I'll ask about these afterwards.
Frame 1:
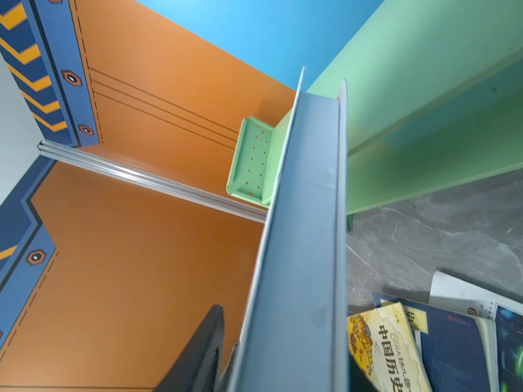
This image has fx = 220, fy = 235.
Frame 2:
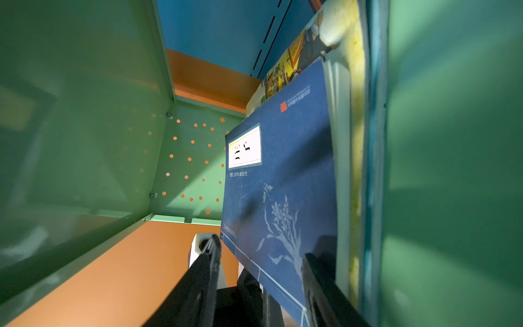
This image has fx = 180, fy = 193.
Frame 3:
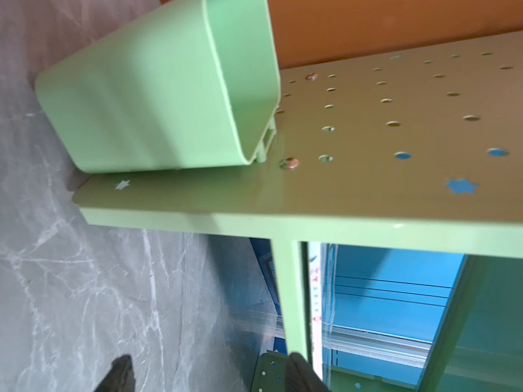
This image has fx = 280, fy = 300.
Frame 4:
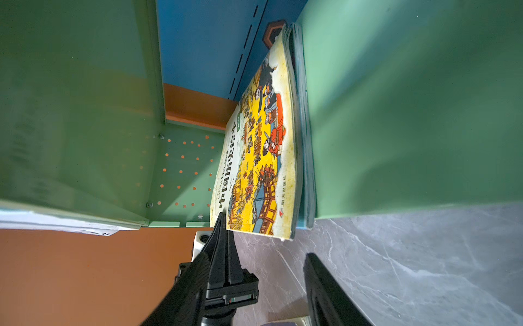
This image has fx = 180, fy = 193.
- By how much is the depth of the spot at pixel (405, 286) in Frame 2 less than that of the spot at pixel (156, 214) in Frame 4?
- 261 millimetres.
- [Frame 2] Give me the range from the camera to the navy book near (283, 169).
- 128 millimetres.
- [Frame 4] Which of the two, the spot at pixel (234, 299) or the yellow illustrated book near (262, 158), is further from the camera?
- The spot at pixel (234, 299).
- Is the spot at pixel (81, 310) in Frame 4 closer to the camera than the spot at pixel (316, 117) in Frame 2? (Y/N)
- N.
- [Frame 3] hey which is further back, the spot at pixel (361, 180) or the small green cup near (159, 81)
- The spot at pixel (361, 180).
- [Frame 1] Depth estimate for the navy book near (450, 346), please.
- 326 millimetres.
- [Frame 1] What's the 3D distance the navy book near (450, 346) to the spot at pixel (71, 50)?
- 911 millimetres.
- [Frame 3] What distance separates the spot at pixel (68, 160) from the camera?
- 145 millimetres.
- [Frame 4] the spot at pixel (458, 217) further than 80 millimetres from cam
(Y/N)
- Y.
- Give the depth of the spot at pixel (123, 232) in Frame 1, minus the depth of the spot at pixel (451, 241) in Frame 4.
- 659 millimetres.
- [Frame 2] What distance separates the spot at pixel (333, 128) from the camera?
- 94 millimetres.
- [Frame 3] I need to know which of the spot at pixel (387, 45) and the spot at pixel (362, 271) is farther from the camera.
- The spot at pixel (362, 271).
